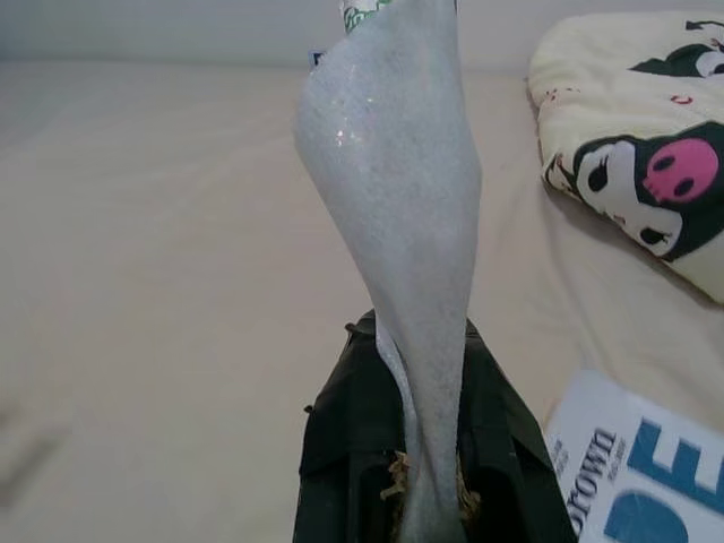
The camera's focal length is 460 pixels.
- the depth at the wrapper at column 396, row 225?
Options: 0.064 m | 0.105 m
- 0.064 m
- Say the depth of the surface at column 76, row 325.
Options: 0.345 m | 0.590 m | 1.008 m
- 0.345 m
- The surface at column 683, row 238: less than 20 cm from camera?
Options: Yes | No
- No
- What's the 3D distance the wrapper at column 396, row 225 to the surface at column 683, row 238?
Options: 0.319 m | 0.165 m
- 0.319 m
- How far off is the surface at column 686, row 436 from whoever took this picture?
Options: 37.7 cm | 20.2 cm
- 20.2 cm
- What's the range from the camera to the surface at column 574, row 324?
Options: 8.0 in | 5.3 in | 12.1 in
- 12.1 in
